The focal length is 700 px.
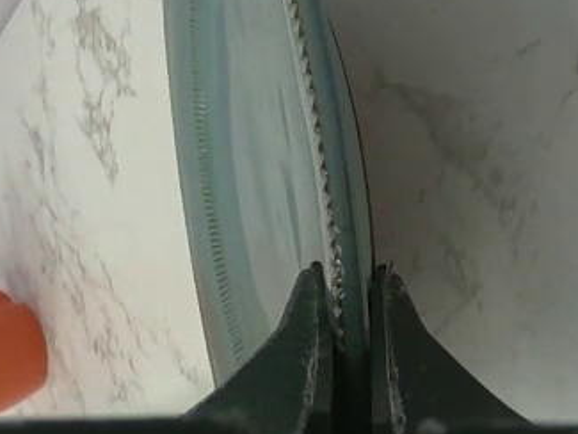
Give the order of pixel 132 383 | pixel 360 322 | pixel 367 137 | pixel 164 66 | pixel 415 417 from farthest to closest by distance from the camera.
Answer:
1. pixel 132 383
2. pixel 164 66
3. pixel 367 137
4. pixel 360 322
5. pixel 415 417

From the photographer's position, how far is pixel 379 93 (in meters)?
0.219

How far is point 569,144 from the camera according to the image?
17.2 centimetres

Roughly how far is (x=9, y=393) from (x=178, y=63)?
28.1 centimetres

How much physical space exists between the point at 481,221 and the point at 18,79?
13.50 inches

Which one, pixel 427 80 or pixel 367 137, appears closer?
pixel 427 80

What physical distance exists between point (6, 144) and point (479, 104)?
367 millimetres

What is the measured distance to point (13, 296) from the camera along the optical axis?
495 mm

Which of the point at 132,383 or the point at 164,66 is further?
the point at 132,383

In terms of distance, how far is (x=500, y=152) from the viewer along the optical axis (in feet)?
0.616

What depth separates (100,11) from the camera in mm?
355

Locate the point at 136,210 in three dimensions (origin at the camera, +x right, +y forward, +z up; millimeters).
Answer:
(-74, 350, 3)

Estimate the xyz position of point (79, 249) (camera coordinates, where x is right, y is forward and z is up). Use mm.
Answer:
(-116, 405, -18)

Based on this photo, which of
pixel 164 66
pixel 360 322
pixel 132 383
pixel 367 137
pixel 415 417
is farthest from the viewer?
pixel 132 383

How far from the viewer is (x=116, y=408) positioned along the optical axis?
0.393 metres

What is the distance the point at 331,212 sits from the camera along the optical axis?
0.107m

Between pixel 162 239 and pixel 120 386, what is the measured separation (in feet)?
0.335

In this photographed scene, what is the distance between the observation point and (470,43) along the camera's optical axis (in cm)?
19.1

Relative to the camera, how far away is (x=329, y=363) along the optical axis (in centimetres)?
9.6

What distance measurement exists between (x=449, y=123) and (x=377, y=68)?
0.033 m

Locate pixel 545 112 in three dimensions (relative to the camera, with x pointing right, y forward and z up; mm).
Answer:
(67, 176, 27)

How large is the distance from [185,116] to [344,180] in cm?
17.1
